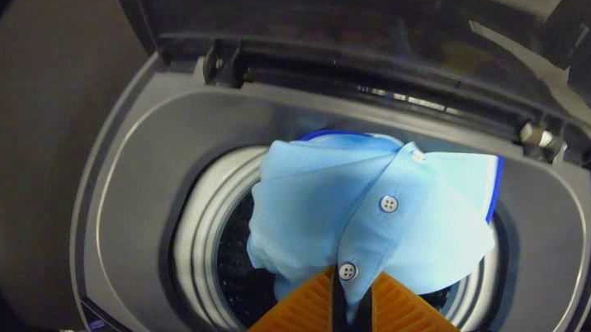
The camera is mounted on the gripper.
Query: Estimate the depth separation of pixel (156, 179) relative to the lowest white button located at (347, 271).
Result: by 55mm
Query: how far is it pixel (572, 149) to the drum located at (209, 229)
Result: Roughly 289mm in a straight line.
Query: For this image, determine the depth of the drum located at (209, 229).
Result: Its depth is about 196mm.
Query: distance camera the light blue shirt located at (324, 202)
Result: The light blue shirt located at (324, 202) sits about 138mm away.
Query: Check which of pixel (203, 251) and pixel (299, 97) is farther from the camera.
Result: Pixel (203, 251), I'd say.
Query: Give me the depth of pixel (507, 223).
Result: The depth is 160mm.
Query: Compute the depth of pixel (572, 149) in camera coordinates.
Result: Its depth is about 121mm.
Query: Calculate the distance from pixel (203, 251) to the lowest white button located at (347, 271).
Result: About 119mm, straight-line.
